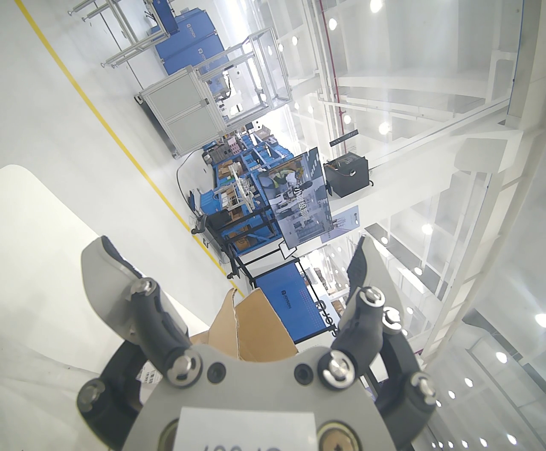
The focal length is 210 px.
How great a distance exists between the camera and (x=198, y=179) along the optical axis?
12.521ft

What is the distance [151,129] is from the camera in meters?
2.54

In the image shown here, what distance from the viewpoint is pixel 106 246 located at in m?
0.10

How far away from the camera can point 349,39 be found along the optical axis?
14.043 ft

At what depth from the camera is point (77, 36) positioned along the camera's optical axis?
1.64 meters

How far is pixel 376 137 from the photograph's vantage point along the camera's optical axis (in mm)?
4777

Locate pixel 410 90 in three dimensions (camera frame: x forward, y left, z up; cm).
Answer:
(355.6, -273.3, 253.8)

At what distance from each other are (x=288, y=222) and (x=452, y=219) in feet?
12.22

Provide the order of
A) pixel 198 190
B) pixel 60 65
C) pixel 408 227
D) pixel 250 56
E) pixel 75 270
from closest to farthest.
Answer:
1. pixel 75 270
2. pixel 60 65
3. pixel 250 56
4. pixel 198 190
5. pixel 408 227

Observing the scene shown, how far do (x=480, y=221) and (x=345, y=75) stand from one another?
4.31 metres

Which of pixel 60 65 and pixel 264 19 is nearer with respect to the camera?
pixel 60 65

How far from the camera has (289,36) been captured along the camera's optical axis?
5.33 metres

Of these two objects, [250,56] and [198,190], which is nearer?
[250,56]

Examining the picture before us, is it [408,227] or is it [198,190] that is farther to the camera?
[408,227]

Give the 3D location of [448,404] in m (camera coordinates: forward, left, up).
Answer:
(4.966, -5.122, -4.856)

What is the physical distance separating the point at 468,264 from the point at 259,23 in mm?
7877

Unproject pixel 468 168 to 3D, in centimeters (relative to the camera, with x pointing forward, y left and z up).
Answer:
(292.1, -316.1, 90.6)

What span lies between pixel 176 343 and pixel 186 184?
3.32m

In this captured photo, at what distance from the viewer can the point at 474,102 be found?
274.7 cm

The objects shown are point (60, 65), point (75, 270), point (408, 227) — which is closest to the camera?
point (75, 270)

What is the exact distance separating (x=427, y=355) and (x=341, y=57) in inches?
336.14

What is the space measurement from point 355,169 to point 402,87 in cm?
220.4

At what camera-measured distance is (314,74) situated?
5394 millimetres
